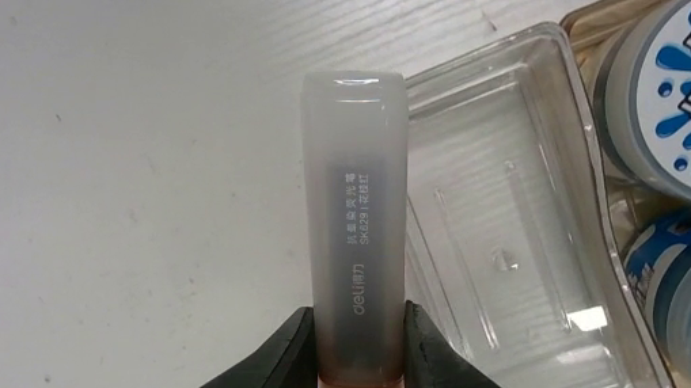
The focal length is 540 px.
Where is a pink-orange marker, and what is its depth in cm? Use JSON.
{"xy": [356, 111], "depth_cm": 11.7}
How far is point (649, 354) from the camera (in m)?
0.177
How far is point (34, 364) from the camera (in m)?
0.265
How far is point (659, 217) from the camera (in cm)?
21.8
